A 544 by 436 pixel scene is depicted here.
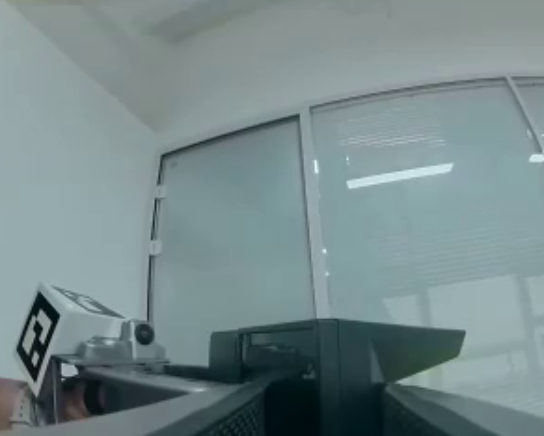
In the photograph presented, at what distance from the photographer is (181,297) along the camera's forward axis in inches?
50.99

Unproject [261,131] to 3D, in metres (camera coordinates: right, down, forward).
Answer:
(-0.059, -0.452, 1.458)

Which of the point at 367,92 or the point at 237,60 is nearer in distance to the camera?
the point at 367,92

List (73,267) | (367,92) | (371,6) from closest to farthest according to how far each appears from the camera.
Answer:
(73,267), (367,92), (371,6)

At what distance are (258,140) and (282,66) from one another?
0.522m

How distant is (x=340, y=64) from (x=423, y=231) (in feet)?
3.345

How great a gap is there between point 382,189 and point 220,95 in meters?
1.133

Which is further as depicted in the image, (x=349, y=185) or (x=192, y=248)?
(x=192, y=248)

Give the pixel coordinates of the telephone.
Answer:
(338,367)

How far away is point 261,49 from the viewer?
5.585 feet

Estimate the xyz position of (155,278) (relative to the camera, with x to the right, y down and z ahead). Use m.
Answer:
(-0.599, 0.299, 1.395)

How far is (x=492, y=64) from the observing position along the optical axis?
1.080m

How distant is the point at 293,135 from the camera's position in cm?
137.3

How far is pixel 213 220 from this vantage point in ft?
4.502

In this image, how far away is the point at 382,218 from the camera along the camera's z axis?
1.062 metres

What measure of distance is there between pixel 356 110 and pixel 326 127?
0.169 metres

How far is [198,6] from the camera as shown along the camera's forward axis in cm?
175.0

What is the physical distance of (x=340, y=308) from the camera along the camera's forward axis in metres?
1.001
